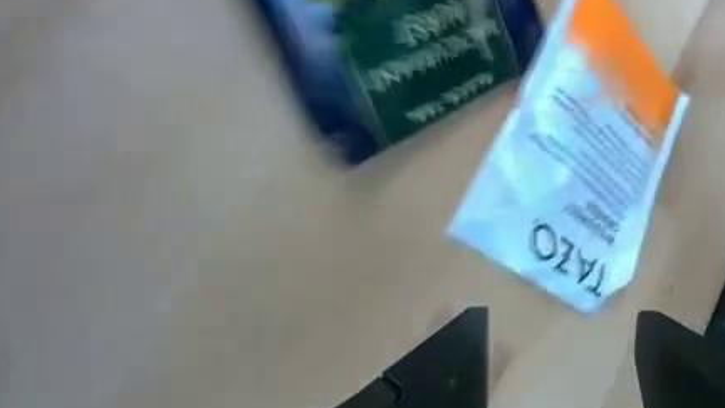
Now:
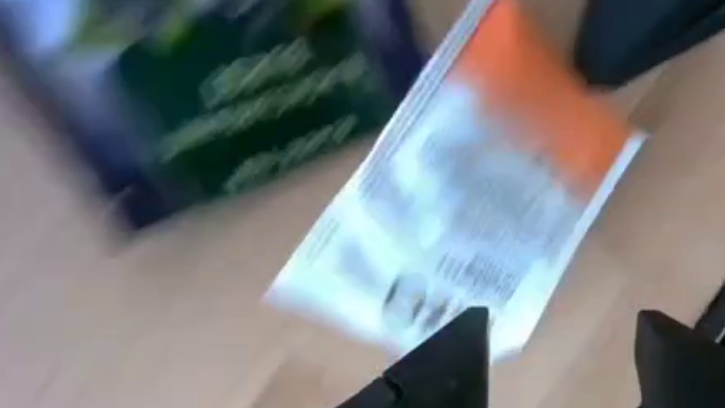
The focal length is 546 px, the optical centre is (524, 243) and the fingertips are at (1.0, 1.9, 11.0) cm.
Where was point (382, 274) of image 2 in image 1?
[528, 216]
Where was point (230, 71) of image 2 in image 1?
[413, 22]
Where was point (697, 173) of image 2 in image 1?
[719, 134]
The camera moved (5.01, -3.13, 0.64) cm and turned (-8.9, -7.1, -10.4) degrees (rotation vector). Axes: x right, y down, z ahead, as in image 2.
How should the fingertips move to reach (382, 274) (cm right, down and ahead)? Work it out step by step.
Same point in image 1: (528, 216)
Lens distortion: small
With the camera's turn undone = (528, 216) rotated by (8.9, 7.1, 10.4) degrees = (609, 137)
Shift in x = 609 - 382 = 227 px
Pixels from centre = 609 - 524 = 85 px
Depth = (focal length * move right - pixels from centre * move ahead) / shift = (546 * 5.01 - 85 * 0.64) / 227 = (2735.46 - 54.4) / 227 = 2681.06 / 227 = 11.8 cm
Right of the camera = (x - centre x) * depth / focal length = (382 - 524) * 11.8 / 546 = -3.1 cm
Down from the camera = (y - centre y) * depth / focal length = (274 - 243) * 11.8 / 546 = 0.7 cm
Offset = (right, down, depth) - fingertips = (-3.1, 0.7, 11.8) - (1.0, 1.9, 11.0) = (-4.1, -1.2, 0.8) cm
Between the fingers? maybe
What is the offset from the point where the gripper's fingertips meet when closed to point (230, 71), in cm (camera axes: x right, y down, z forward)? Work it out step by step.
Same point in image 1: (413, 22)
Lens distortion: small
With the camera's turn undone = (413, 22) rotated by (8.9, 7.1, 10.4) degrees = (528, -92)
Shift in x = 528 - 230 = 298 px
Pixels from centre = 528 - 524 = 4 px
Depth = (focal length * move right - pixels from centre * move ahead) / shift = (546 * 5.01 - 4 * 0.64) / 298 = (2735.46 - 2.56) / 298 = 2732.9 / 298 = 9.2 cm
Right of the camera = (x - centre x) * depth / focal length = (230 - 524) * 9.2 / 546 = -5.0 cm
Down from the camera = (y - centre y) * depth / focal length = (71 - 243) * 9.2 / 546 = -2.9 cm
Offset = (right, down, depth) - fingertips = (-5.0, -2.9, 9.2) - (1.0, 1.9, 11.0) = (-6.0, -4.8, -1.8) cm
Between the fingers? no
